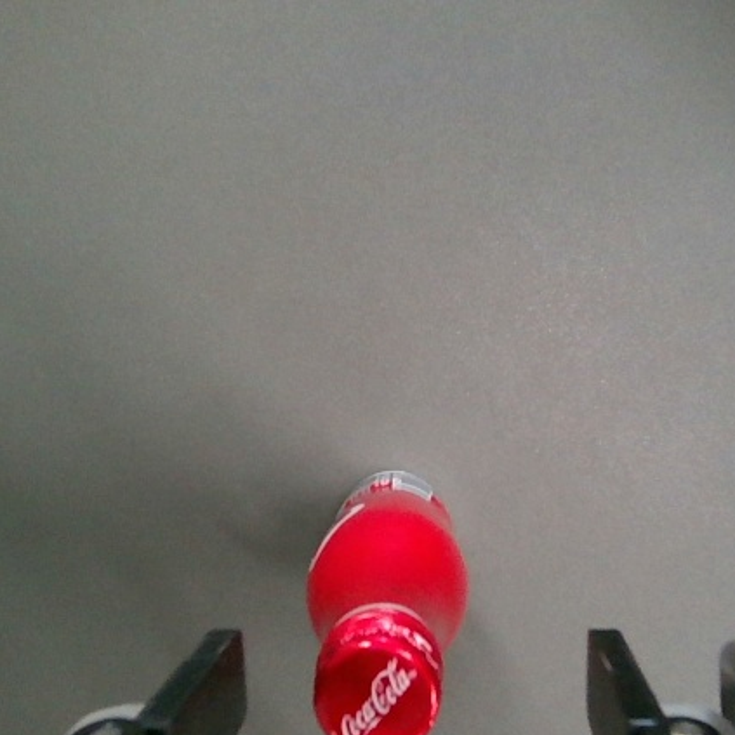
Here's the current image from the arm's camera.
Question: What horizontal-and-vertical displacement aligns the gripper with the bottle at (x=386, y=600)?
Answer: Left 0.5 centimetres and up 1.0 centimetres.

